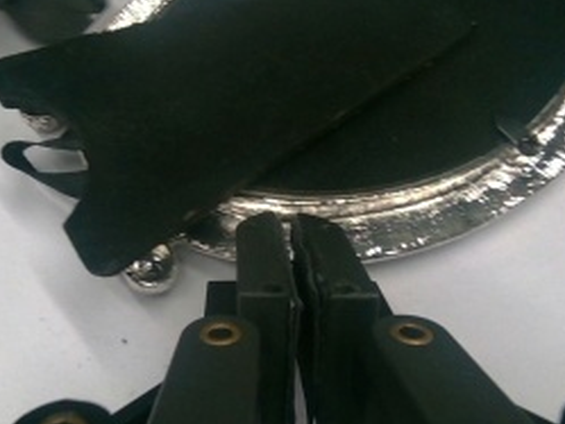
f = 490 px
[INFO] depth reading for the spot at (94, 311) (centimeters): 11
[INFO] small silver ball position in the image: (150, 273)
